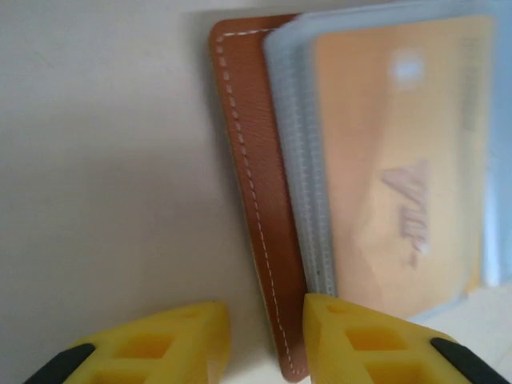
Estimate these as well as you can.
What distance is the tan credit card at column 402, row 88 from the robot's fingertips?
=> approximately 76 millimetres
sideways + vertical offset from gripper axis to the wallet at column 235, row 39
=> left: 7 millimetres, up: 72 millimetres
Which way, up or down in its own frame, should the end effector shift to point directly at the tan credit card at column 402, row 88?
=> up
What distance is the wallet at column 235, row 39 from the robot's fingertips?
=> approximately 74 millimetres
